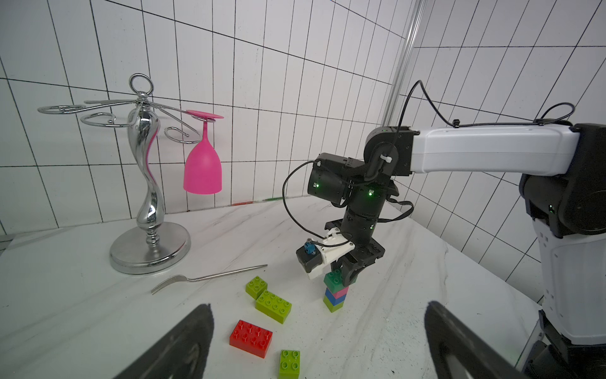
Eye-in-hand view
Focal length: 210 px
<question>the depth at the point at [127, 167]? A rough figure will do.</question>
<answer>Looks like 54 centimetres.</answer>
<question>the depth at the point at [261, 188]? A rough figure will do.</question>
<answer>Looks like 79 centimetres.</answer>
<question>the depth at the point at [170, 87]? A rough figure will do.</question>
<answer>Looks like 52 centimetres.</answer>
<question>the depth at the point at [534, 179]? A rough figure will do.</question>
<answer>Looks like 31 centimetres.</answer>
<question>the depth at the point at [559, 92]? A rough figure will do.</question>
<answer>Looks like 56 centimetres.</answer>
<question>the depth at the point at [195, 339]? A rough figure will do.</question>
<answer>Looks like 8 centimetres.</answer>
